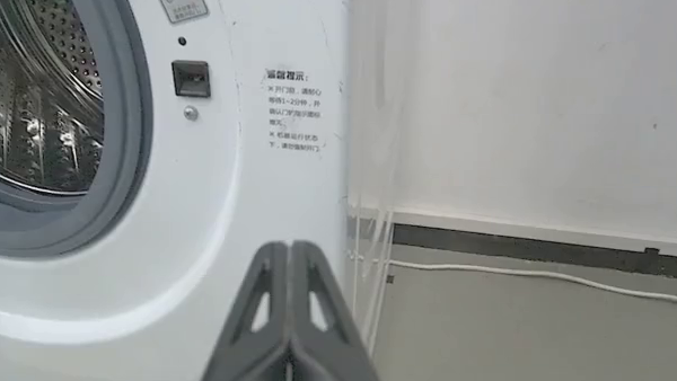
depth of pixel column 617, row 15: 745 millimeters
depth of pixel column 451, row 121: 854 millimeters
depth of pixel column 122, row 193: 383 millimeters
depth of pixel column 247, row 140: 321 millimeters
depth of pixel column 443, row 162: 888 millimeters
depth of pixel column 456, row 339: 798 millimeters
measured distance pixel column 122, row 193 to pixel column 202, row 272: 81 millimeters
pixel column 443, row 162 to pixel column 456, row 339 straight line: 271 millimeters
